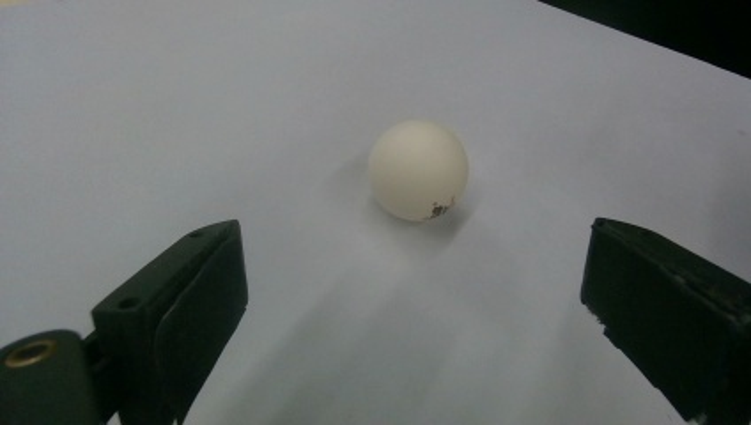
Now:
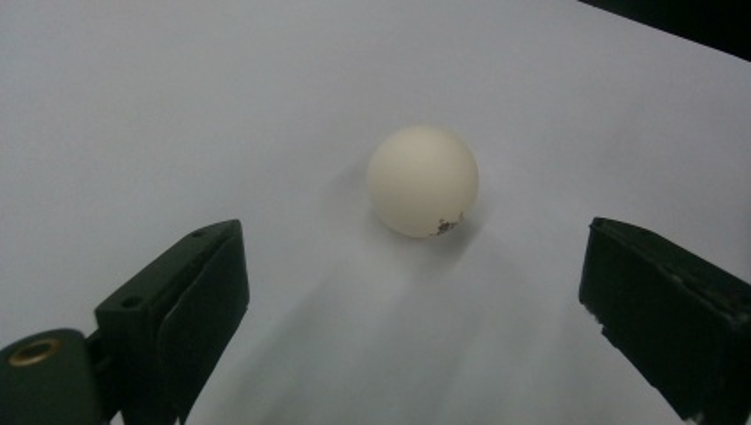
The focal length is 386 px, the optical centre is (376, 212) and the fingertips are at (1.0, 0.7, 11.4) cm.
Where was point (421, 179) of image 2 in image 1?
[417, 166]
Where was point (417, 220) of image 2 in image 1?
[413, 205]
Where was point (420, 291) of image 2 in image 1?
[417, 277]
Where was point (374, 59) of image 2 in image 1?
[371, 62]
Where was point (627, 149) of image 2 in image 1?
[608, 147]
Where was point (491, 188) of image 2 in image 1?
[480, 178]
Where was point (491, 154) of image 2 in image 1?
[481, 150]
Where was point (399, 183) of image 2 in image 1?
[397, 171]
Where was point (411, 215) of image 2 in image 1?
[408, 200]
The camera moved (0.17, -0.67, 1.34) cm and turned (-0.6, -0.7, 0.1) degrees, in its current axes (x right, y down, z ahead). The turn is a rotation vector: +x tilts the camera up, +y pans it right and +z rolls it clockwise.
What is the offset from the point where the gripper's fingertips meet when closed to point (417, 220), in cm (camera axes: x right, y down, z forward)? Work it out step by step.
In image 1: (413, 205)
Lens distortion: small
Without the rotation = (413, 205) rotated by (0.6, 0.7, -0.1) degrees = (418, 201)
Disparity in y = 201 - 220 = -19 px
Pixels from centre = 201 - 212 = -11 px
Depth = (focal length * move down - pixels from centre * move ahead) / disparity = (386 * (-0.67) - (-11) * 1.34) / (-19) = (-258.62 - (-14.74)) / (-19) = -243.88 / (-19) = 12.8 cm
Right of the camera = (x - centre x) * depth / focal length = (417 - 376) * 12.8 / 386 = 1.4 cm
Down from the camera = (y - centre y) * depth / focal length = (220 - 212) * 12.8 / 386 = 0.3 cm
Offset = (right, down, depth) - fingertips = (1.4, 0.3, 12.8) - (1.0, 0.7, 11.4) = (0.4, -0.4, 1.4) cm
Between the fingers? no
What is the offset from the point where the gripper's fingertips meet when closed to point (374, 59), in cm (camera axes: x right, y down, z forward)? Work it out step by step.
In image 1: (371, 62)
Lens distortion: small
Without the rotation = (371, 62) rotated by (0.6, 0.7, -0.1) degrees = (375, 57)
Disparity in y = 57 - 59 = -2 px, too small to triangulate
Estimated depth: about 23.0 cm
Right of the camera = (x - centre x) * depth / focal length = (374 - 376) * 23.0 / 386 = -0.1 cm
Down from the camera = (y - centre y) * depth / focal length = (59 - 212) * 23.0 / 386 = -9.1 cm
Offset = (right, down, depth) - fingertips = (-0.1, -9.1, 23.0) - (1.0, 0.7, 11.4) = (-1.1, -9.8, 11.6) cm
Between the fingers? no
